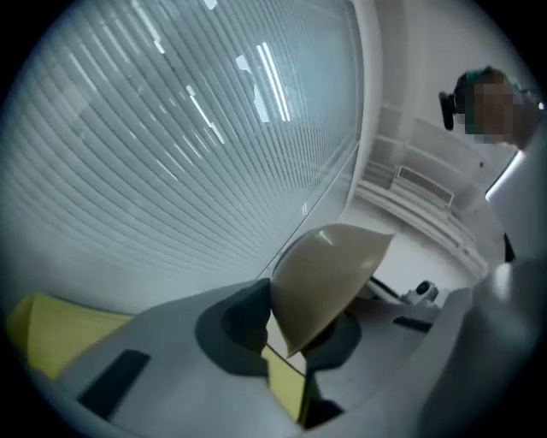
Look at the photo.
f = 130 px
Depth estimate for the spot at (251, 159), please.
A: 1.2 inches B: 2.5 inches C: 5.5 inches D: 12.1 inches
D: 12.1 inches
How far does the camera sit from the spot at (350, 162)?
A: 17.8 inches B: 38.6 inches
B: 38.6 inches
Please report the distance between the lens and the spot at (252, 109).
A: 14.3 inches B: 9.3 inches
B: 9.3 inches
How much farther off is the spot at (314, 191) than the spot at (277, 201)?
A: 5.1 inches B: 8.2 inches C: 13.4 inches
B: 8.2 inches
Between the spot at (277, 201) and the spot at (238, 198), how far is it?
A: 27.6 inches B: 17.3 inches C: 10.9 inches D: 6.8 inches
D: 6.8 inches
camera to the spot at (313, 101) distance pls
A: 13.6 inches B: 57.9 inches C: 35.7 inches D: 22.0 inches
A: 13.6 inches
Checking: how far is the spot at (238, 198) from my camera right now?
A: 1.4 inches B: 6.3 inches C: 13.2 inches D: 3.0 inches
C: 13.2 inches
